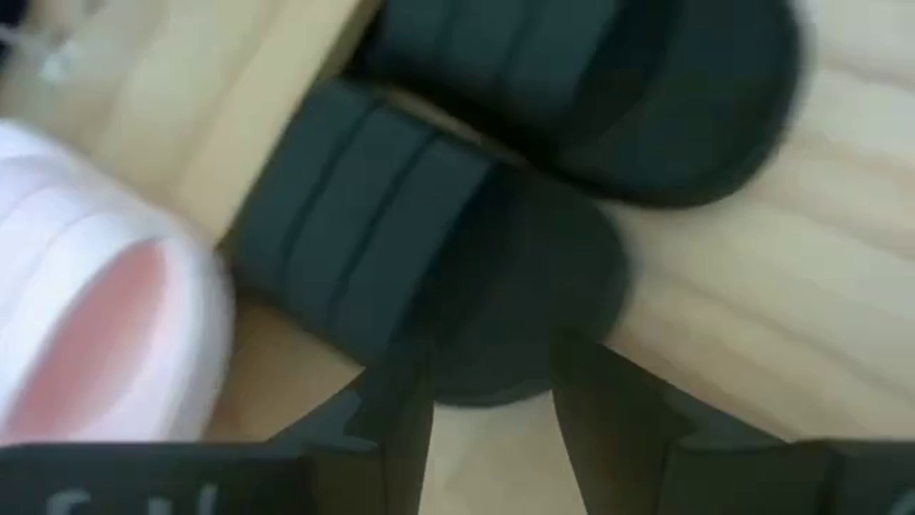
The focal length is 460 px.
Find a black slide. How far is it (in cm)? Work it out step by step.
Pixel: (411, 242)
Opposite edges: (261, 178), (599, 338)
Apparent size = √((599 − 261)² + (338 − 178)²) = 374 px
Real size ≈ 13.7 cm
Depth = focal length × real size ÷ apparent size = 460 × 13.7 ÷ 374 = 16.9 cm
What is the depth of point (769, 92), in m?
0.147
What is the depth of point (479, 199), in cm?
16.5
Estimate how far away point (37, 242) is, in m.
0.179
